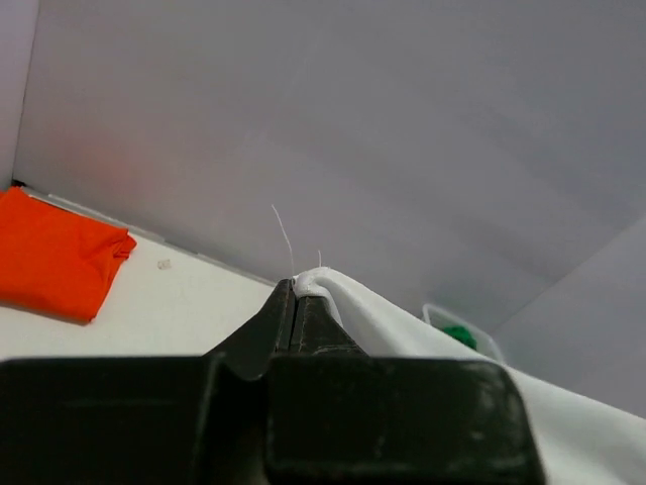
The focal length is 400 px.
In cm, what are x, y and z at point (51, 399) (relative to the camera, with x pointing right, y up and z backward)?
(-2.2, -1.3, -3.2)

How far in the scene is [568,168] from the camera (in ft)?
2.633

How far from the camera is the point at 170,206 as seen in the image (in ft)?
2.657

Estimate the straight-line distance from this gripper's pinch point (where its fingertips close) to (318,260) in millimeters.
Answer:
769

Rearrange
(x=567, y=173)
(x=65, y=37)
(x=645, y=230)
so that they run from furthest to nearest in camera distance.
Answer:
1. (x=645, y=230)
2. (x=567, y=173)
3. (x=65, y=37)

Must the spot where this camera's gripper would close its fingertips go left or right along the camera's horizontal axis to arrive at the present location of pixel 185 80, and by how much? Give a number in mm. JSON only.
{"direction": "left", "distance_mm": 213}

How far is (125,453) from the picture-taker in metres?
0.030

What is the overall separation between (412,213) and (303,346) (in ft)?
2.627

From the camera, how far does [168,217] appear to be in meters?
0.827

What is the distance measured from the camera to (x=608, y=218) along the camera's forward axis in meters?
0.888

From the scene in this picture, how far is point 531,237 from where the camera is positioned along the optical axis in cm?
91.1

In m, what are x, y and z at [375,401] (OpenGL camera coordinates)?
(0.005, -0.013, -0.032)

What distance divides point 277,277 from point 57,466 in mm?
919

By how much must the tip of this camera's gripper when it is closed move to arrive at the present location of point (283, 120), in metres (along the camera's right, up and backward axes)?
(-0.053, 0.242, -0.563)

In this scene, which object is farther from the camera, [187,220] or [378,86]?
[187,220]

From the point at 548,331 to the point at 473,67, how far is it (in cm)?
67.1

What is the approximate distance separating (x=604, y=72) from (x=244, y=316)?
0.799 metres

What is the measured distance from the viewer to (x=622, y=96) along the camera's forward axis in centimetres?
71.8

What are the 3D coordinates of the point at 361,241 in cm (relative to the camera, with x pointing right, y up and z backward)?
(10.4, 1.0, -89.3)

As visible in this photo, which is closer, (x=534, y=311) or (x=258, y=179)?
(x=258, y=179)

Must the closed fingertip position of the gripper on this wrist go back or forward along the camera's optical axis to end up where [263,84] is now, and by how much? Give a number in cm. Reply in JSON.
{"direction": "forward", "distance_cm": 52.2}

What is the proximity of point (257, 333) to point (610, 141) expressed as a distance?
0.930 m

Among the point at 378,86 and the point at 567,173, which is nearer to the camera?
the point at 378,86

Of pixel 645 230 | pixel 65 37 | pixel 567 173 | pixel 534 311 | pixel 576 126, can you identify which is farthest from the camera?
pixel 534 311

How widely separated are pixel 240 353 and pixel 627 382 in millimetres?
988

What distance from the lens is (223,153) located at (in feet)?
2.442

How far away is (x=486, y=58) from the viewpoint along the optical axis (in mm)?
664
